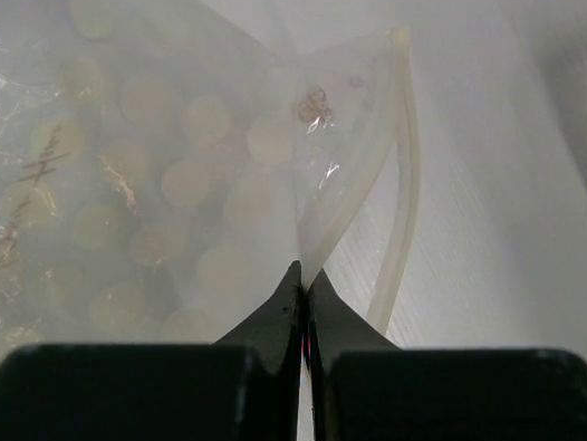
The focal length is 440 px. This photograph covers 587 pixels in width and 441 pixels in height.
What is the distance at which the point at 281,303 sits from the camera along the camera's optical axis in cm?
10.7

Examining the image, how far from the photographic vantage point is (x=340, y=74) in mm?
309

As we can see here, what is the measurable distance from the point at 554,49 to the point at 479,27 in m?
0.069

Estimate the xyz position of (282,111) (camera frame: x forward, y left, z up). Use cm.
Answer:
(29.4, 0.7, 7.4)

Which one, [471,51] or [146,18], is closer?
[146,18]

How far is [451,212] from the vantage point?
31.5 centimetres

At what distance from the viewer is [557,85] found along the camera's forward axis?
1.131 feet

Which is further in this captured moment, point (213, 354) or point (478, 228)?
point (478, 228)

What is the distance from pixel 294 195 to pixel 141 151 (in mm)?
100

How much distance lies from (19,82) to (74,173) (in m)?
0.064

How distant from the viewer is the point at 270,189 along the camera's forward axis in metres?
0.286

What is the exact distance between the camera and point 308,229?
289mm

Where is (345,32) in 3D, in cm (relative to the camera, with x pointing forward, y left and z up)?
(31.3, -3.8, 13.6)

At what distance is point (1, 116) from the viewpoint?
26.1 cm

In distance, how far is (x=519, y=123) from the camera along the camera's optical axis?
334 mm

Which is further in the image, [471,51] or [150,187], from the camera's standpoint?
[471,51]

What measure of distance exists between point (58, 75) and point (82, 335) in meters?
0.157
